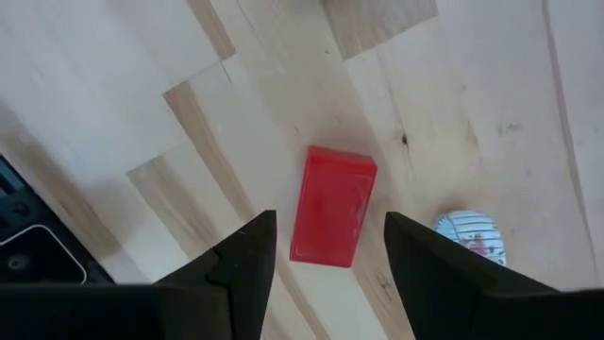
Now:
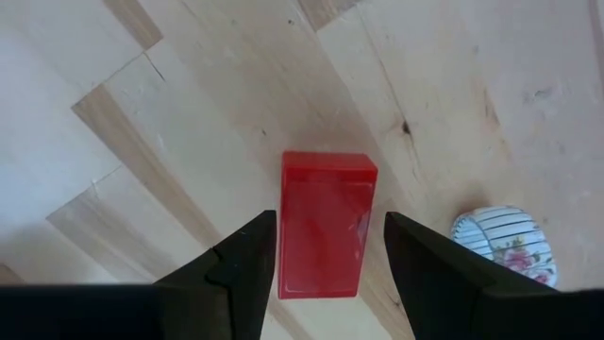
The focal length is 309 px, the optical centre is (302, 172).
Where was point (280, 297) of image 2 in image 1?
[291, 258]
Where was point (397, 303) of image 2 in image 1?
[384, 285]
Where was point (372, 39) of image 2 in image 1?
[385, 71]
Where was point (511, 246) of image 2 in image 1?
[473, 238]
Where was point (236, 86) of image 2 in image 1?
[281, 93]
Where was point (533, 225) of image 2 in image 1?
[493, 226]
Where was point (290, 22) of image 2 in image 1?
[326, 52]
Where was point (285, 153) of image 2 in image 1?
[310, 147]
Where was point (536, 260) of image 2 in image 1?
[490, 251]
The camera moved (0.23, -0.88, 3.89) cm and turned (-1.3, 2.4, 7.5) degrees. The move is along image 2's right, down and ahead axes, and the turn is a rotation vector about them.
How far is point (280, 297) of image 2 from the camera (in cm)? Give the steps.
In image 1: (291, 258)
Lens distortion: small
With the camera's turn undone = (291, 258) rotated by (1.3, -2.4, -7.5) degrees = (289, 252)
Parallax in y = 252 - 297 = -45 px
Pixels from centre = 252 - 172 = 80 px
Depth = (focal length · move down - pixels from centre · move ahead) / parallax = (309 · (-0.88) - 80 · 3.89) / (-45) = (-271.92 - 311.2) / (-45) = -583.12 / (-45) = 13.0 cm
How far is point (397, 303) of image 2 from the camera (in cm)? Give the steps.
In image 1: (384, 285)
Lens distortion: small
With the camera's turn undone = (384, 285) rotated by (1.3, -2.4, -7.5) degrees = (383, 265)
Parallax in y = 265 - 303 = -38 px
Pixels from centre = 265 - 172 = 93 px
Depth = (focal length · move down - pixels from centre · move ahead) / parallax = (309 · (-0.88) - 93 · 3.89) / (-38) = (-271.92 - 361.77) / (-38) = -633.69 / (-38) = 16.7 cm
